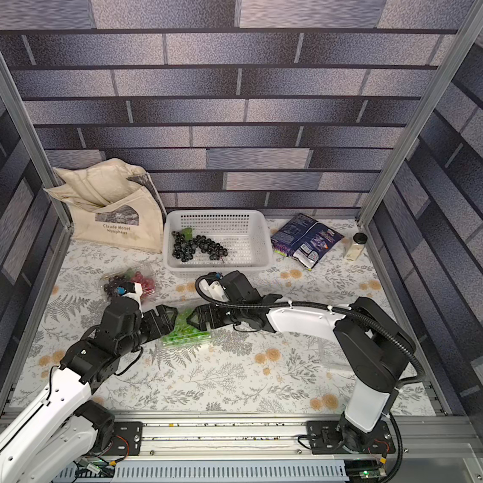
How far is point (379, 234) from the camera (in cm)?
119.3
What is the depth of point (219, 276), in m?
0.836
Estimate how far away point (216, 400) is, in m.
0.814
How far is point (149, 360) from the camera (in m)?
0.884
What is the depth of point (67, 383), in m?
0.514
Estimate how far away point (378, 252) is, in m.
1.190
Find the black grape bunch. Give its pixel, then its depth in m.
(184, 243), 1.047 m
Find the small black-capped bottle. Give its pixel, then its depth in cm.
(359, 240), 104.3 cm
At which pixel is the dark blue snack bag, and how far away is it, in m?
(310, 242), 1.107 m
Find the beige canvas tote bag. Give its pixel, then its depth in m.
(126, 212), 1.083 m
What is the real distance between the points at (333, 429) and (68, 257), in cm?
96.9
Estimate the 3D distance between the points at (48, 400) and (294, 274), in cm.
82.4
